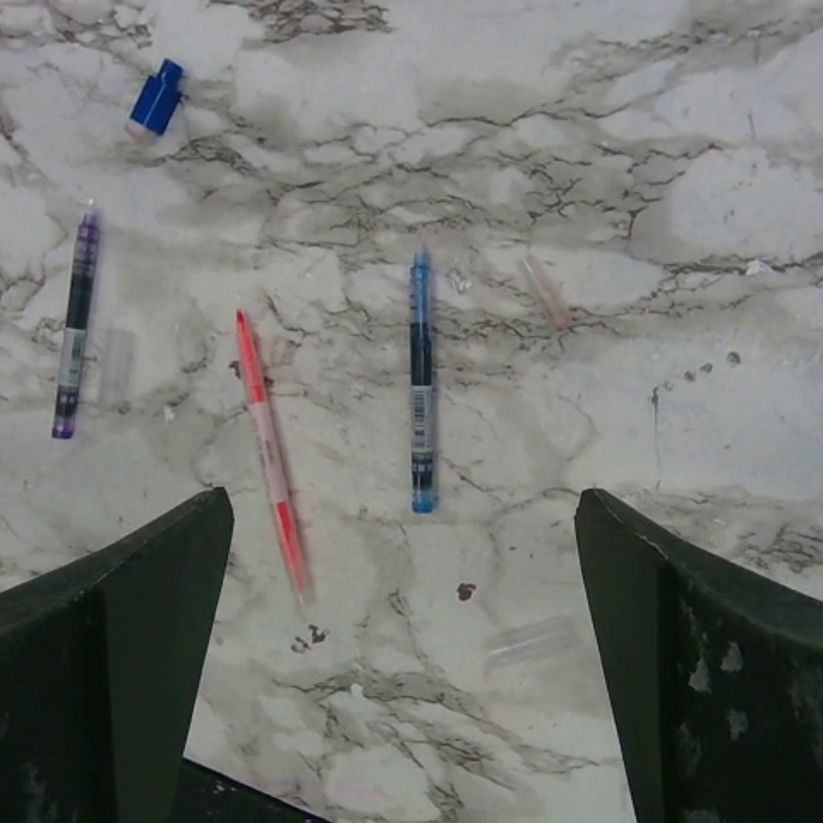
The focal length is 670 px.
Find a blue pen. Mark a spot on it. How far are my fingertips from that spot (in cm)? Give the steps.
Where the fingertips would meet: pixel (400, 504), depth ≈ 14.9 cm
Blue pen: pixel (420, 381), depth ≈ 30.0 cm
Forward = object depth - fingertip depth = 30.0 - 14.9 = 15.1 cm
Right of the fingertips ≈ 0.3 cm
Down from the fingertips ≈ -3.5 cm
Distance = √(forward² + right² + down²) = √(15.1² + 0.3² + (-3.5)²) = 15.5 cm
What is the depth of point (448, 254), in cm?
30.1
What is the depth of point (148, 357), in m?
0.339
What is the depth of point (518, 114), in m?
0.289
